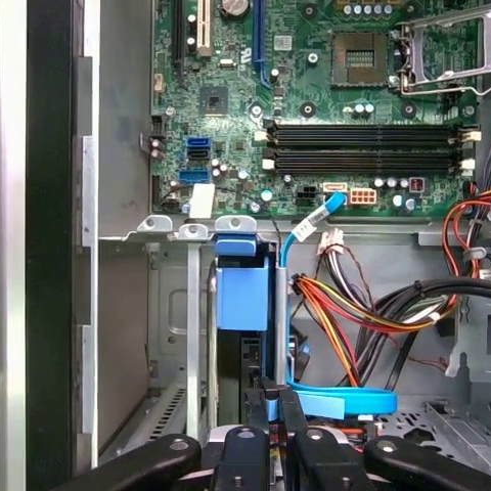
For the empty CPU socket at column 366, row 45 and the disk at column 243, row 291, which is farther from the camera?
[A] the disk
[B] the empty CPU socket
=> B
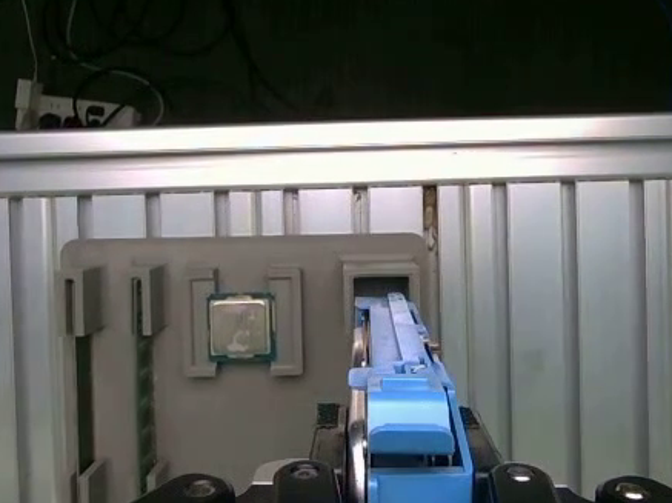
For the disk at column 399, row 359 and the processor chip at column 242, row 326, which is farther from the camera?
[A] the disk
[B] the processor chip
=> B
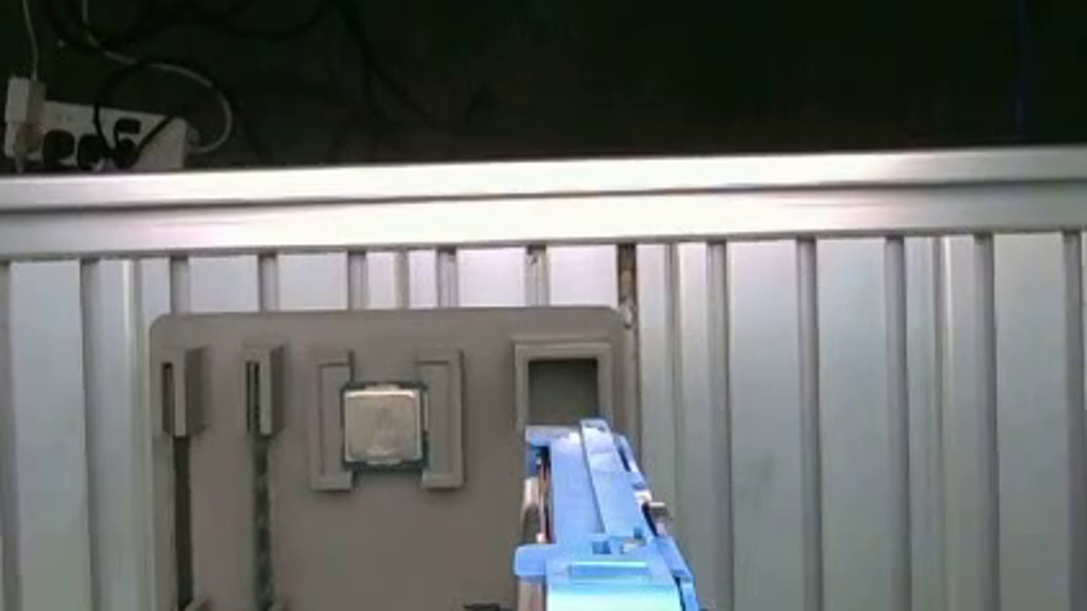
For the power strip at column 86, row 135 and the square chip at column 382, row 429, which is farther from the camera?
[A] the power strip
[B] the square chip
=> A
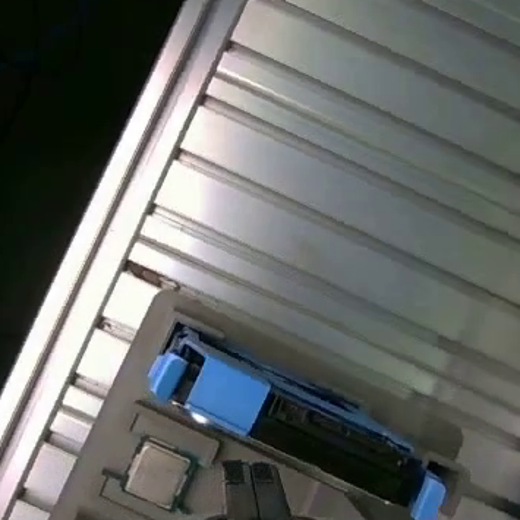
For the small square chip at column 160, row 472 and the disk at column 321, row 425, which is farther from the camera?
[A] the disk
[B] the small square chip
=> B
